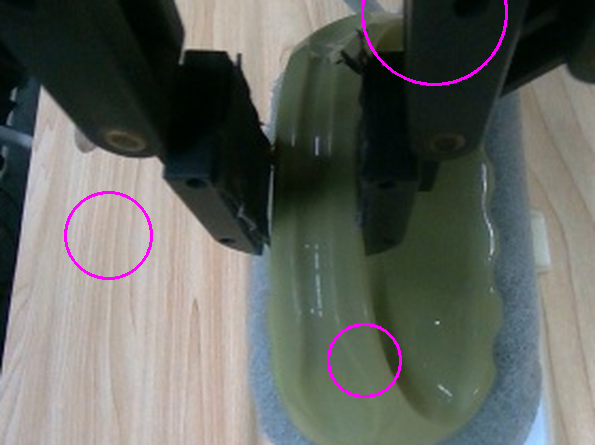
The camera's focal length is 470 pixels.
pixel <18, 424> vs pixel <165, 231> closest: pixel <165, 231>
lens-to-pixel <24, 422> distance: 29.7 centimetres
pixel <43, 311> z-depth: 31.6 centimetres
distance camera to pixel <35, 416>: 29.2 centimetres
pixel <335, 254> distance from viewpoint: 9.0 centimetres
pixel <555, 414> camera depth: 12.2 centimetres
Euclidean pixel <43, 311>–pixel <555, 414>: 30.3 centimetres
